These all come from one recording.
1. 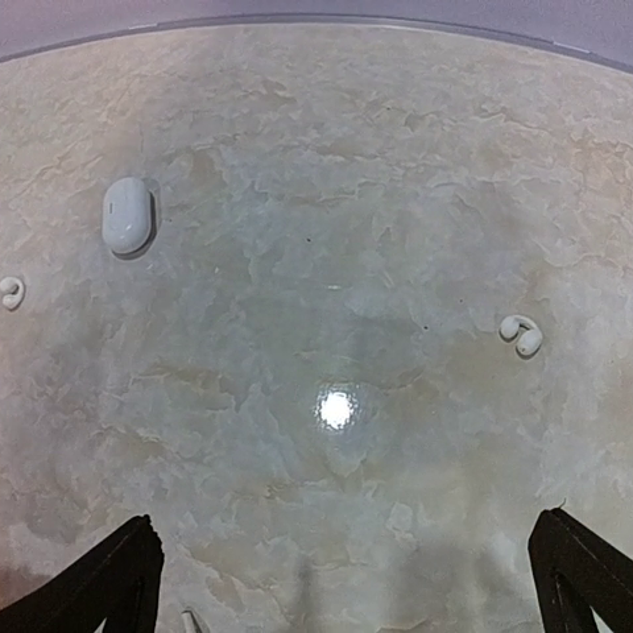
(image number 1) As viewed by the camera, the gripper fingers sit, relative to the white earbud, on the left.
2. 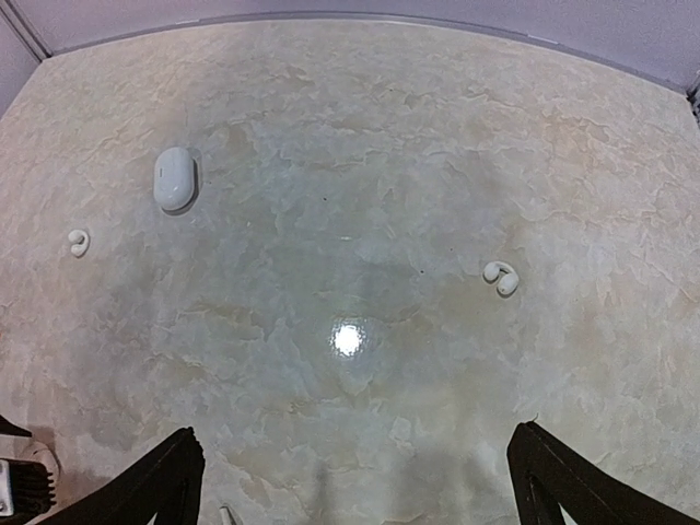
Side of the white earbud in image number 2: right.
